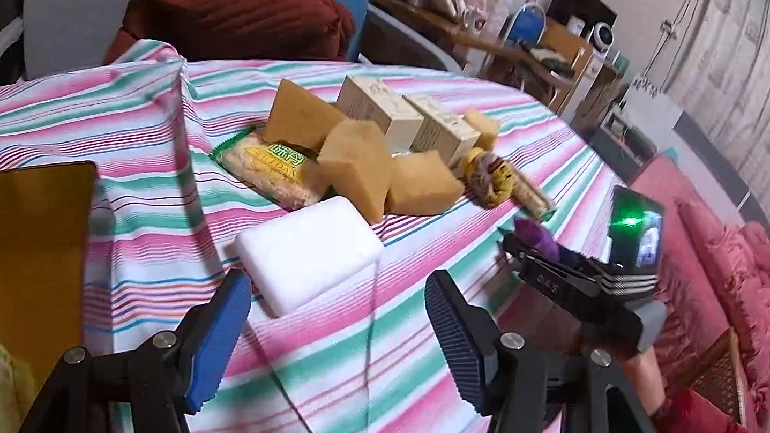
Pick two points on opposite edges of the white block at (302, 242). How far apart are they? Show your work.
Actual span ≈ 5.7 cm
Edges: (290, 213), (325, 292)
Span in pixels = √((325 − 290)² + (292 − 213)²) = 86 px
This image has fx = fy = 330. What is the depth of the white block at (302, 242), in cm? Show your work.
Depth = focal length × actual span / span in pixels = 330 × 5.7 / 86 = 21.9 cm
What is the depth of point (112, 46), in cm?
55.9
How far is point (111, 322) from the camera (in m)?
0.152
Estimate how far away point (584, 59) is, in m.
1.593
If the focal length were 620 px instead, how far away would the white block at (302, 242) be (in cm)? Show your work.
Depth = focal length × actual span / span in pixels = 620 × 5.7 / 86 = 41.1 cm
